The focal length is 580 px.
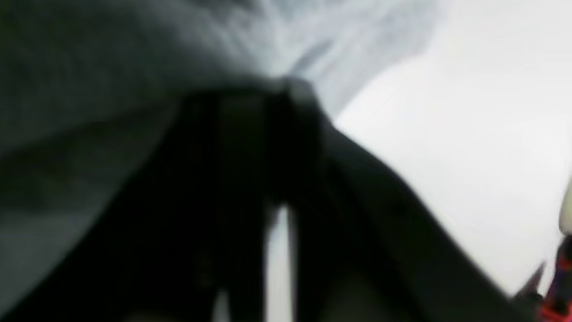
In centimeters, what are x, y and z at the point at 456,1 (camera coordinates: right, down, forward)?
(10.0, -9.4, 34.9)

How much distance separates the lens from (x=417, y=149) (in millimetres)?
375

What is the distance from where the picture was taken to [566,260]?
0.740 meters

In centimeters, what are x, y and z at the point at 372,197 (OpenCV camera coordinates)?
(1.2, 0.5, 8.4)

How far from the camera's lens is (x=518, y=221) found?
0.590 m

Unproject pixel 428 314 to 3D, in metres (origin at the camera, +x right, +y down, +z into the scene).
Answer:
(0.016, 0.017, 0.065)

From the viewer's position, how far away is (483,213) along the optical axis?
20.07 inches

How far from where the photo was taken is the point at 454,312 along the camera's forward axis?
6.5 centimetres

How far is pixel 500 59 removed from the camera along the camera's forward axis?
1.405 ft

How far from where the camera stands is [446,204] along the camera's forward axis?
0.441 metres

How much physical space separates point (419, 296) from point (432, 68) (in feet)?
0.997

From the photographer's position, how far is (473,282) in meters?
0.070

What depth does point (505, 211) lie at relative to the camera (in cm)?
55.2
